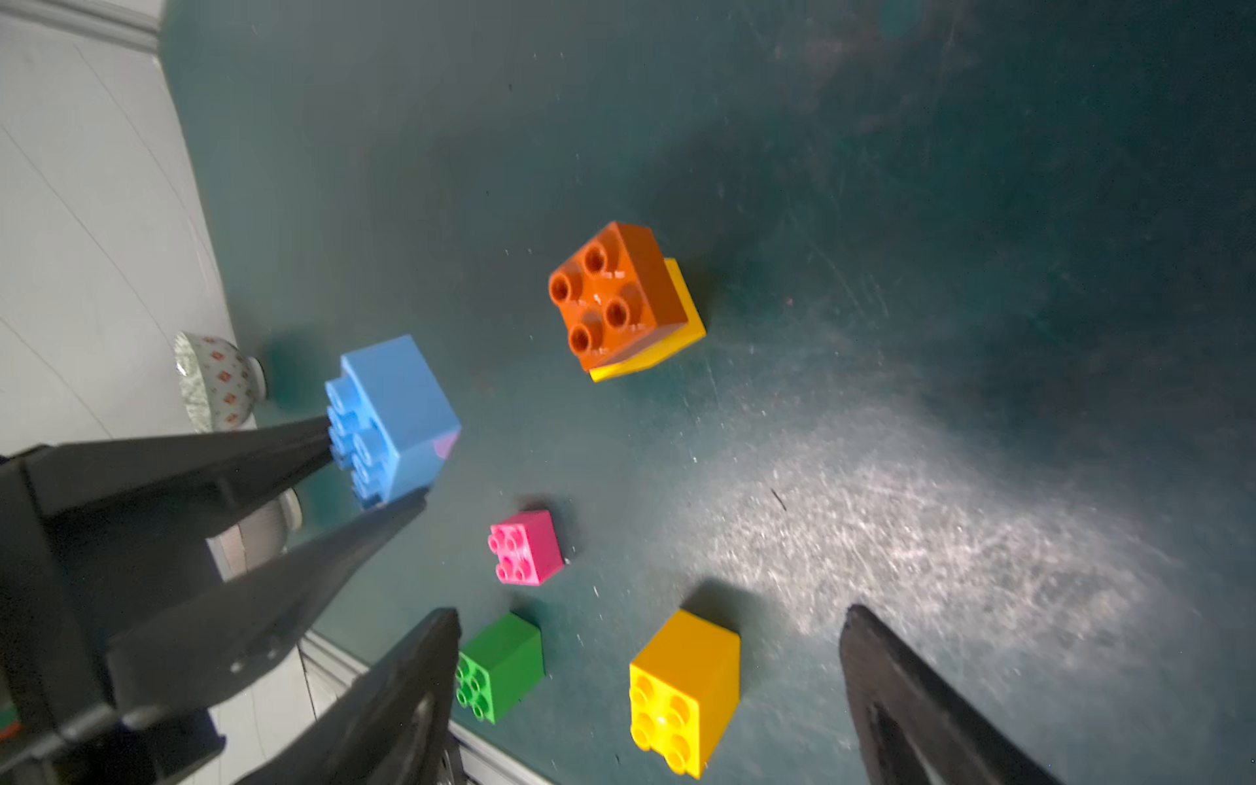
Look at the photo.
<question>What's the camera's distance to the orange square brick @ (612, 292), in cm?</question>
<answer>12.9 cm.</answer>
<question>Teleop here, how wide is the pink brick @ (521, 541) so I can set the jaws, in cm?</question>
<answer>3.5 cm.</answer>
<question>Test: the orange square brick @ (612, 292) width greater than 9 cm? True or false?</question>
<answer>False.</answer>
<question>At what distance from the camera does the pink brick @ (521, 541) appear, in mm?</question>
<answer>239 mm.</answer>
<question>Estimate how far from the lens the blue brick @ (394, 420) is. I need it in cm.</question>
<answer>11.9 cm.</answer>
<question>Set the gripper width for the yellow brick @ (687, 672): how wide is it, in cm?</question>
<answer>4.8 cm.</answer>
